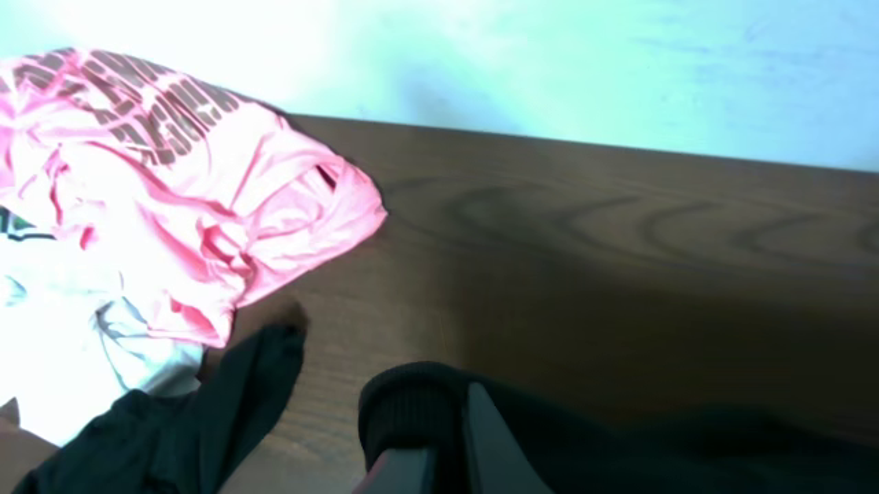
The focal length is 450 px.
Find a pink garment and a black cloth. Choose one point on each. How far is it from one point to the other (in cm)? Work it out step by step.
Pink garment: pixel (169, 177), depth ≈ 43.7 cm
Black cloth: pixel (166, 445), depth ≈ 31.7 cm
Difference across the image ≈ 22.3 cm
Depth difference = 43.7 − 31.7 = 12.0 cm
Total distance = √(difference across the image² + depth difference²) = √(22.3² + 12.0²) = 25.3 cm
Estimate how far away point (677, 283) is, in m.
0.447
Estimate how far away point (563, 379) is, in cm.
40.4
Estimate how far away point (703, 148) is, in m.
0.502
